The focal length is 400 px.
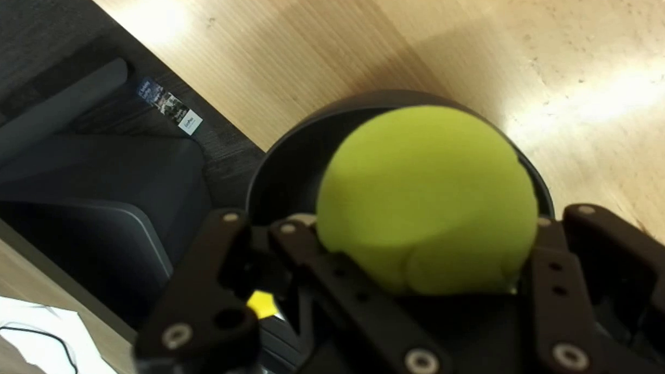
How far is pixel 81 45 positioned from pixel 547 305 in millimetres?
1330

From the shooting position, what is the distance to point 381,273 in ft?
0.331

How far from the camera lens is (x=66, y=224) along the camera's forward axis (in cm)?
101.1

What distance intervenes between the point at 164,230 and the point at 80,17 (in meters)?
0.619

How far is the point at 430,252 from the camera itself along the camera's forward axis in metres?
0.100

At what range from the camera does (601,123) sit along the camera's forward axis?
233 mm

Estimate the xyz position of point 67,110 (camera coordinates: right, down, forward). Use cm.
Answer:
(-60.7, -17.5, 91.2)

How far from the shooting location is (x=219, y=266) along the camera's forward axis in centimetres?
10.2

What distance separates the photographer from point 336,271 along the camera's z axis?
0.307ft

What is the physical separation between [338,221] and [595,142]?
0.206m

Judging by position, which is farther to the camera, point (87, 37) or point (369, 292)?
point (87, 37)

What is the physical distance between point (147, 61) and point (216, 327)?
117.3 cm

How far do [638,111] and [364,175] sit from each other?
0.204m

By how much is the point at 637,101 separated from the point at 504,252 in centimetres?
18.8

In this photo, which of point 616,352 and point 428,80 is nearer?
point 616,352

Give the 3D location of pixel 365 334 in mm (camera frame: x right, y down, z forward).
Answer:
(6, 28, 74)

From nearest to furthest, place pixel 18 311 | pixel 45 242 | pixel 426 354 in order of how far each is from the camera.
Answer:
pixel 426 354
pixel 18 311
pixel 45 242

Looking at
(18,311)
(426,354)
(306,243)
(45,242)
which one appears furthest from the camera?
(45,242)

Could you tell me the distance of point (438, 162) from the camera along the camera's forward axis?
10.6 cm

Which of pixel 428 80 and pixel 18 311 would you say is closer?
pixel 428 80

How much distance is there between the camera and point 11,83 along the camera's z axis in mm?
1220

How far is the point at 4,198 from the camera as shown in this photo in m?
0.989

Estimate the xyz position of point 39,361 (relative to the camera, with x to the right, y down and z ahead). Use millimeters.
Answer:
(-572, 342, 775)
